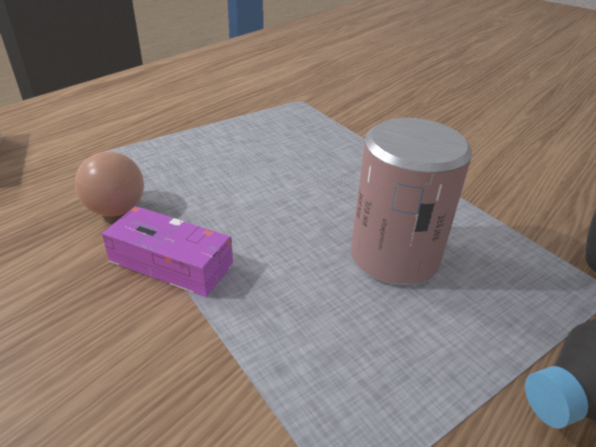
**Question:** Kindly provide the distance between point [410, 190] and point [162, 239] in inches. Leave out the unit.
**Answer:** 7.3

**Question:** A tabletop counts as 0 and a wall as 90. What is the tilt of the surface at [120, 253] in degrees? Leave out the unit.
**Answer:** 90

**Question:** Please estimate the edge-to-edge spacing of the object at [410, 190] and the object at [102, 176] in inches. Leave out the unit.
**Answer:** 7.4

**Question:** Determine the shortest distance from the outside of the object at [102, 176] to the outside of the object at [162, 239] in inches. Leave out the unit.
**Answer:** 0.7

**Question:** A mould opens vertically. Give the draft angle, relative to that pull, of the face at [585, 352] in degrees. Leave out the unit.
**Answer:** 50

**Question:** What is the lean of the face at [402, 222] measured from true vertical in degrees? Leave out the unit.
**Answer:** 0

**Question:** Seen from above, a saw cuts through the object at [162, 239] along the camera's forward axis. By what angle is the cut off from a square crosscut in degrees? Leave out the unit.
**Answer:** 24

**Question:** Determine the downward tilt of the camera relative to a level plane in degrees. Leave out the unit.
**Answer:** 38

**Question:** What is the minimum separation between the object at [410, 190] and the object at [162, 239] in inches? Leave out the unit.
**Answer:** 3.8

